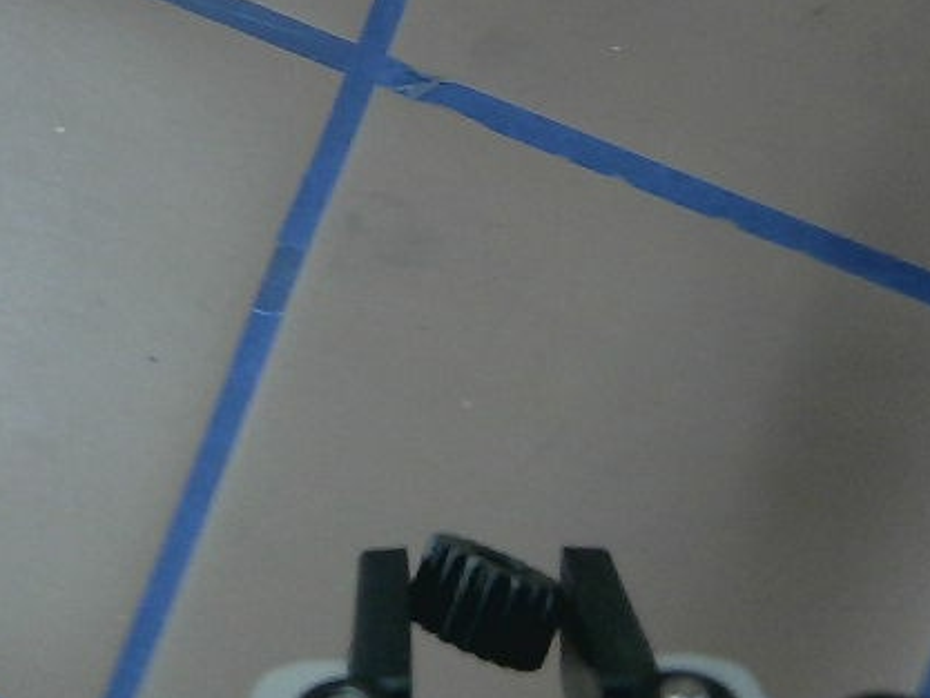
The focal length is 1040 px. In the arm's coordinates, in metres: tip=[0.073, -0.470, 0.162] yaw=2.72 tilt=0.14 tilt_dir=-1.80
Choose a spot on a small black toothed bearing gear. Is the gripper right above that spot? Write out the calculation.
Small black toothed bearing gear: at (487, 598)
Going straight down, the gripper lands at: (484, 614)
Gap right in the picture ≈ 0.000 m
Gap up in the picture ≈ 0.007 m
Picture right, in the arm's axes = (cos(yaw), sin(yaw)) = (cos(2.72), sin(2.72)) = (-0.912, 0.409)
Picture up, in the arm's axes = (-sin(yaw), cos(yaw)) = (-0.409, -0.912)
Move = gap right × picture right + gap up × picture up = 0.000 × (-0.912, 0.409) + 0.007 × (-0.409, -0.912) = (-0.003, -0.006) m
Goal = tip + move = (0.073, -0.470) + (-0.003, -0.006) = (0.070, -0.476) m
Distance to move = √((-0.003)² + (-0.006)²) = 0.007 m
Lined up (within 0.02 m)? 0.007 < 0.02, so yes
